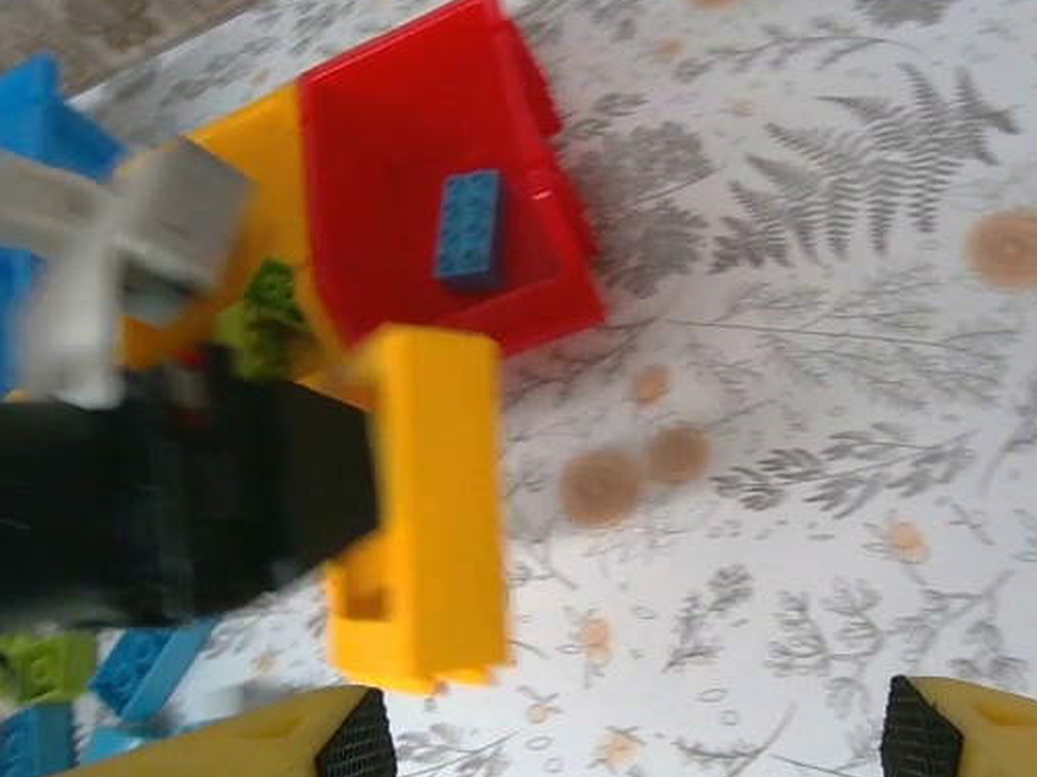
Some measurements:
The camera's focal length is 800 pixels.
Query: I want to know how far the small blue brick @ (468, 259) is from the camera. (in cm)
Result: Approximately 41.9 cm.
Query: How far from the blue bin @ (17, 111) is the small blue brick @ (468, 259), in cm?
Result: It's about 29.5 cm.
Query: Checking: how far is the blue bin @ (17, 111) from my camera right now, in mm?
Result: Somewhere near 464 mm.
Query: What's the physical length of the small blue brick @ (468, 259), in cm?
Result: Approximately 6.6 cm.
